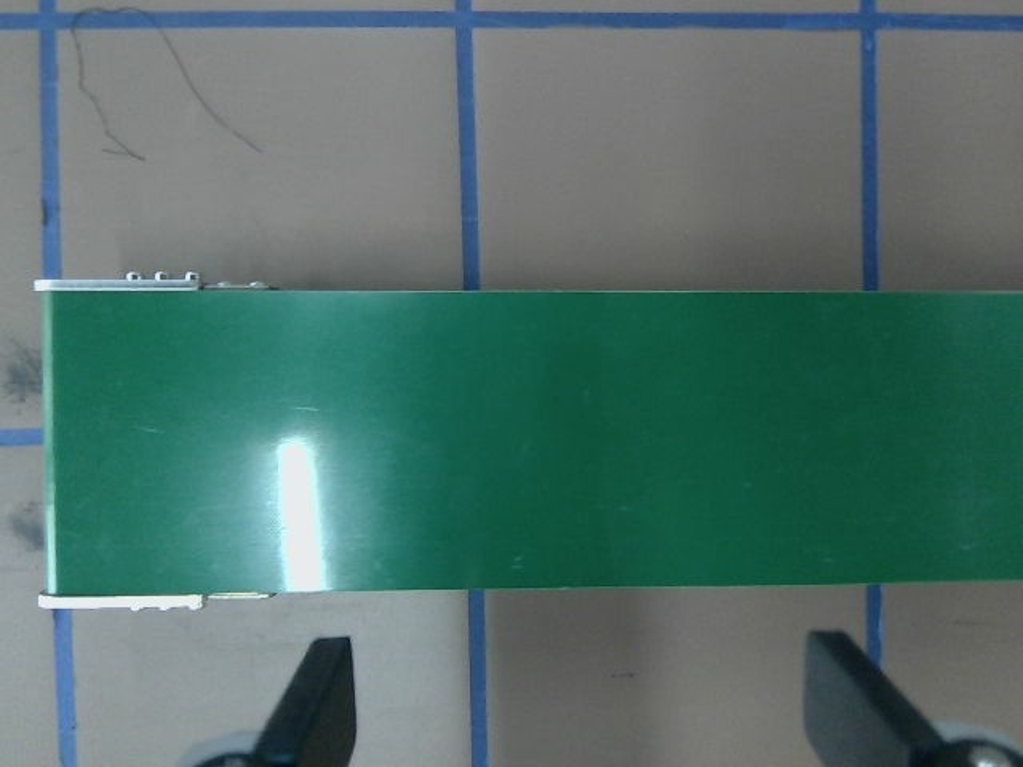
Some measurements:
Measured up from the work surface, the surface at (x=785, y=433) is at 64 mm.
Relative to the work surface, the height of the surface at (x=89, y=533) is 68 mm.
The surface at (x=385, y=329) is 65 mm above the work surface.
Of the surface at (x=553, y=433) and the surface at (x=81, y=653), the surface at (x=81, y=653) is lower.
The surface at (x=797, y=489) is 65 mm above the work surface.
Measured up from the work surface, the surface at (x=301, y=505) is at 66 mm.
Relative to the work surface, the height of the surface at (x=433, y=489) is 65 mm.
